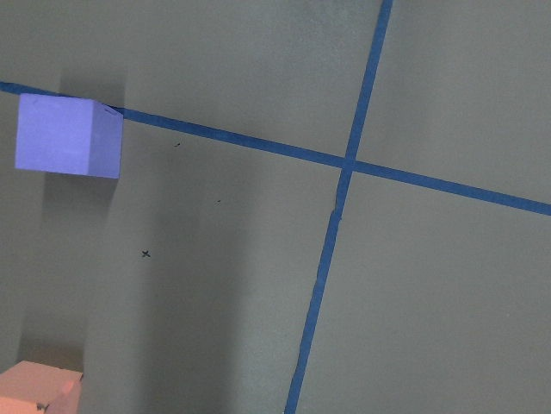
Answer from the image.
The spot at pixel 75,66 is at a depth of 372mm.
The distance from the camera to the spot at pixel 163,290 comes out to 376mm.
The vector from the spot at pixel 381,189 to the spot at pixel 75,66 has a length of 309mm.
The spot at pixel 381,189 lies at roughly 373mm from the camera.
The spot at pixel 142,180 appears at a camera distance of 374mm.
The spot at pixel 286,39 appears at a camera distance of 370mm.
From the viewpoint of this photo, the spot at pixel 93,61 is 372mm away.
